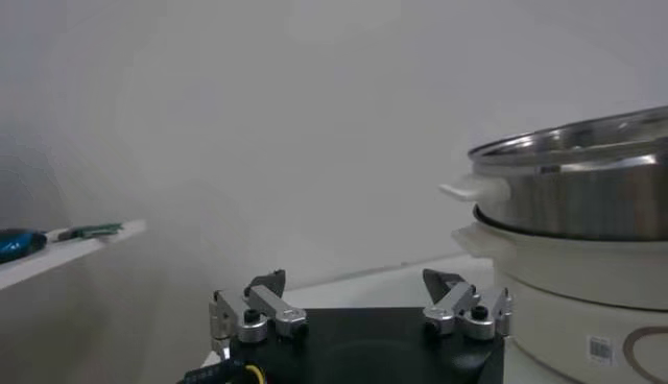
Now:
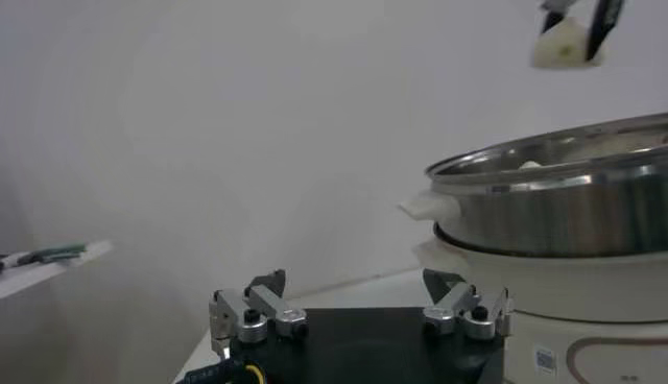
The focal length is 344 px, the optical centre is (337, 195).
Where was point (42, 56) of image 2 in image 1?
[81, 39]
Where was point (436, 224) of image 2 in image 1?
[477, 209]
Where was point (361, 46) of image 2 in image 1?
[396, 28]
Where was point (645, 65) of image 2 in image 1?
out of view
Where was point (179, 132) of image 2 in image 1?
[210, 114]
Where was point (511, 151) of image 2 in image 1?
[558, 137]
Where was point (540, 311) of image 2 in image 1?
[593, 297]
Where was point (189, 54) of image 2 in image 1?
[222, 37]
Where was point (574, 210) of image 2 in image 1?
[641, 190]
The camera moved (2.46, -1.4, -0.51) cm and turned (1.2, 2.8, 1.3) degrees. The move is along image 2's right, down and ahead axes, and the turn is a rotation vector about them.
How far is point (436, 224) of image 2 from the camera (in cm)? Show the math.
Match in image 1: (477, 209)
Lens distortion: small
With the camera's turn undone = (477, 209) rotated by (-1.2, -2.8, -1.3) degrees = (458, 213)
Disparity in x = 458 - 436 = 22 px
Pixels from centre = 458 - 337 = 121 px
Depth = (focal length * move right - pixels from centre * move ahead) / disparity = (344 * 2.46 - 121 * (-0.51)) / 22 = (846.24 - (-61.71)) / 22 = 907.95 / 22 = 41.3 cm
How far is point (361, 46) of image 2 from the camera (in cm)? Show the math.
Match in image 1: (396, 28)
Lens distortion: small
With the camera's turn undone = (396, 28) rotated by (-1.2, -2.8, -1.3) degrees = (375, 37)
Disparity in x = 375 - 361 = 14 px
Pixels from centre = 375 - 337 = 38 px
Depth = (focal length * move right - pixels from centre * move ahead) / disparity = (344 * 2.46 - 38 * (-0.51)) / 14 = (846.24 - (-19.38)) / 14 = 865.62 / 14 = 61.8 cm
